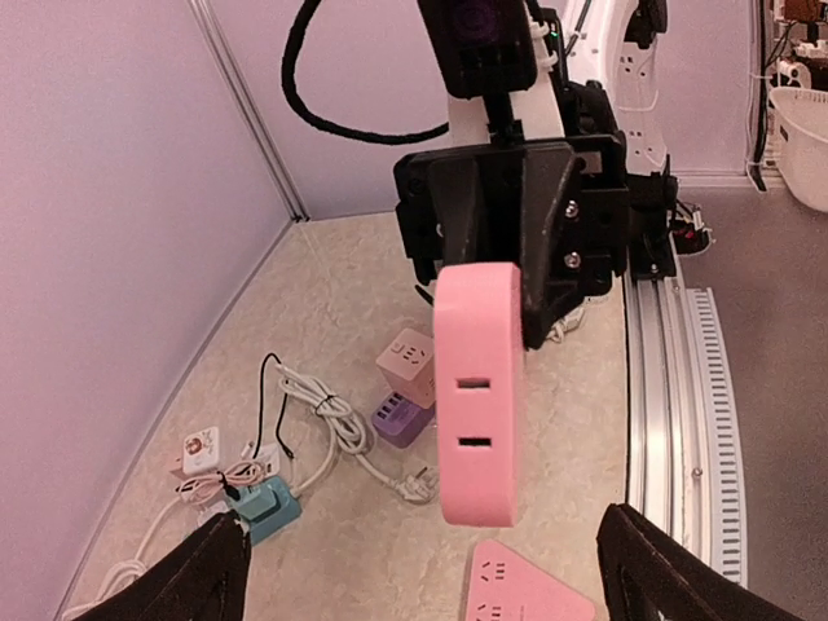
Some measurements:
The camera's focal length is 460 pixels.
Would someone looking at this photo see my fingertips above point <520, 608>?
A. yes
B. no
A
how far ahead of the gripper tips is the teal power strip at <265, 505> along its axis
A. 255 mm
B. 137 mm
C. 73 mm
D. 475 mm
A
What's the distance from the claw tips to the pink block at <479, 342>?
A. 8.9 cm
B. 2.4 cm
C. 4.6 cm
C
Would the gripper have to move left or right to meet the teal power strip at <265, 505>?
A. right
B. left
B
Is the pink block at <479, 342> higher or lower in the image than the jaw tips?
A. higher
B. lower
A
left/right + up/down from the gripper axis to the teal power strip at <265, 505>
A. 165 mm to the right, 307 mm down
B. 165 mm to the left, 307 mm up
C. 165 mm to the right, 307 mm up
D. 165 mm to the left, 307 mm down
D
